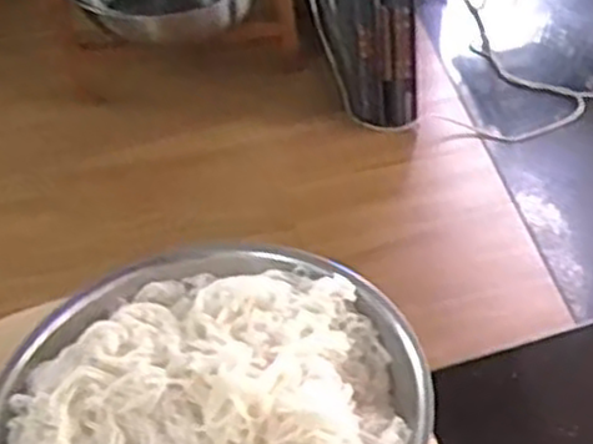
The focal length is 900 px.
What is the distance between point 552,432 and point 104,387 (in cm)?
41.4

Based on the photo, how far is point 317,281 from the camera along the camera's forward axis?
0.839 meters

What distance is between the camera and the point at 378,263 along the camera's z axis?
5.835 feet

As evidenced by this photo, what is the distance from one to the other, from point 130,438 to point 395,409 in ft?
0.726

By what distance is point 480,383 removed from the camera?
2.882 feet

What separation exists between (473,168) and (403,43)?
12.42 inches

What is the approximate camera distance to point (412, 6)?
1.931 metres

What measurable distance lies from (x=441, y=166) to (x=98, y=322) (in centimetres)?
134.6

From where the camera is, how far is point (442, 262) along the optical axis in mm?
1774

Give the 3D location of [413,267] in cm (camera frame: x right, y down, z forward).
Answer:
(23.4, 9.0, 176.9)

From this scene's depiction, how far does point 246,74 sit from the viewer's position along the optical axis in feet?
6.933

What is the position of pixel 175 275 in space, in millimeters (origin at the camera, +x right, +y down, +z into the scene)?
(-108, 51, 867)

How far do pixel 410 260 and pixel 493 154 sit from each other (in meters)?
0.444

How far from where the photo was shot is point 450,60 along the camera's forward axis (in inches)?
104.86

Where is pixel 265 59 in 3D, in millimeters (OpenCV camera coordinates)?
(-59, -362, 2100)

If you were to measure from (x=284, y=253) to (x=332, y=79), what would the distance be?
4.137 ft

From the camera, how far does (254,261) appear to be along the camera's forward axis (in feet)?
2.813

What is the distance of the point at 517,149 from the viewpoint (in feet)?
6.975
